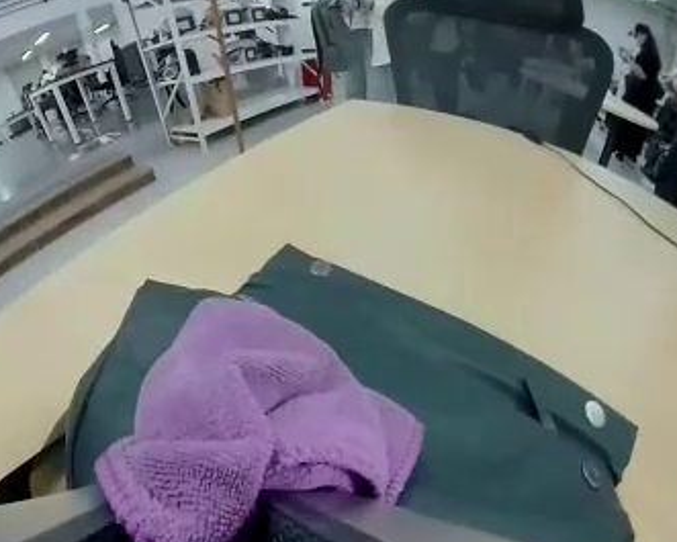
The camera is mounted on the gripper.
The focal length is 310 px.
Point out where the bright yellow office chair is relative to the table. The office chair at the far side of the table is black, not bright yellow.
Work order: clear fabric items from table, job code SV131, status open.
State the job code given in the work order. SV131
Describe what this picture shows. A gripper holds a purple cloth over a dark green fabric item with snap buttons on a light wooden table, with a black mesh chair, white shelves and people in the room behind.
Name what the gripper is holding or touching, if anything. a purple cloth
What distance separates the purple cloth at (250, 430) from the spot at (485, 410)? Around 0.17 m, point to point.
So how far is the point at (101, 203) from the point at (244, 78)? My estimate is 2.75 m.
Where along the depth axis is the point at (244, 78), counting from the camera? It's 3.72 m away.
